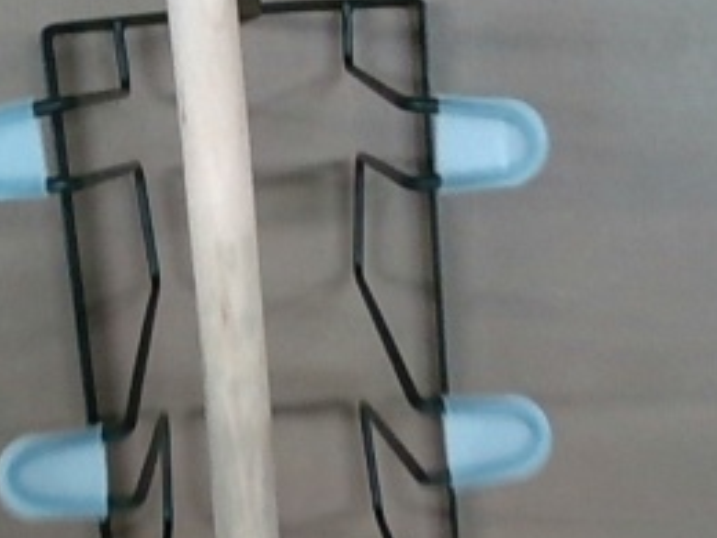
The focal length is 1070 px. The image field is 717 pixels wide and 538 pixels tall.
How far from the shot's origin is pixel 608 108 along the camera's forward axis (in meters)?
0.38

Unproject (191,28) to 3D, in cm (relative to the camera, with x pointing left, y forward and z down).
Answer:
(3.2, 20.6, -4.6)

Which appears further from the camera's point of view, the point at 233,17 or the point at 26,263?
the point at 26,263

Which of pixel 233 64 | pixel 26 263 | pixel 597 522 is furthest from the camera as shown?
pixel 597 522

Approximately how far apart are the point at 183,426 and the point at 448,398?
0.318ft

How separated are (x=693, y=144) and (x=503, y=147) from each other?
0.557 feet

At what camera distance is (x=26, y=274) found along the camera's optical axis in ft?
1.23

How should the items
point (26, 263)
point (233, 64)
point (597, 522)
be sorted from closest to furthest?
1. point (233, 64)
2. point (26, 263)
3. point (597, 522)

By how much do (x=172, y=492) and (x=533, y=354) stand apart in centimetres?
14.1

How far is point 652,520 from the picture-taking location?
40.1 centimetres

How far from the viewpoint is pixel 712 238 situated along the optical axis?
0.39m

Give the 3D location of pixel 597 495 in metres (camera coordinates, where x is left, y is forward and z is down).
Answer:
(-0.089, 0.399, 0.085)

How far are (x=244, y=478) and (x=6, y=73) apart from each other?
212 mm

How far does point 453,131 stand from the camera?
0.24m

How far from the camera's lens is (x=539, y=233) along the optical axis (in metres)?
0.39

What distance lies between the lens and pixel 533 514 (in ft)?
1.31

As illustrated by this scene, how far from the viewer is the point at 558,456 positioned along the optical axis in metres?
0.40

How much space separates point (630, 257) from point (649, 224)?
1.4 cm

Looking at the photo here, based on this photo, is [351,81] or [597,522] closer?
[351,81]

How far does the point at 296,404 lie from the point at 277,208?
0.234 ft

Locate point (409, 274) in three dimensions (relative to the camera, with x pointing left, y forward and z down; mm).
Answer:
(-18, 384, 2)

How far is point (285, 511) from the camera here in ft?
1.28
